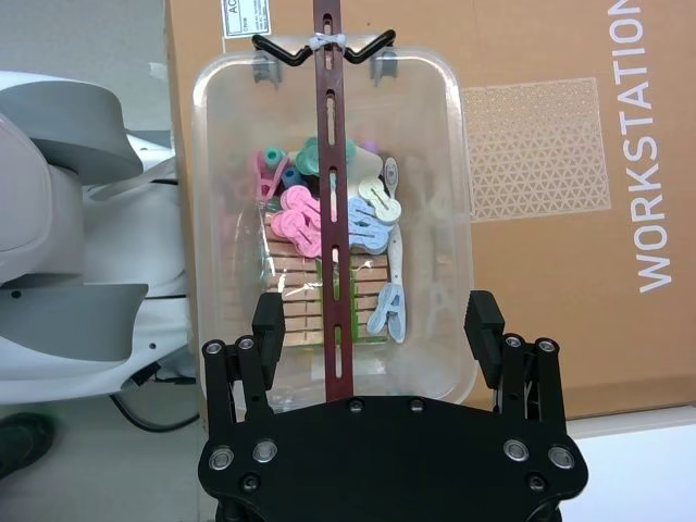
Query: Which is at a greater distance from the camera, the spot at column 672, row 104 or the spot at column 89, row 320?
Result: The spot at column 672, row 104
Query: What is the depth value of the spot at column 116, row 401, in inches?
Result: 36.5 inches
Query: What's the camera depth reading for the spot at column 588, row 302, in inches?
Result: 18.0 inches
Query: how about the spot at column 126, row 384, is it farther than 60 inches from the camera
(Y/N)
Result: N
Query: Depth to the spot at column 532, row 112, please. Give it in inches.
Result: 18.1 inches
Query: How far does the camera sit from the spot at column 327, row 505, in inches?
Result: 3.8 inches
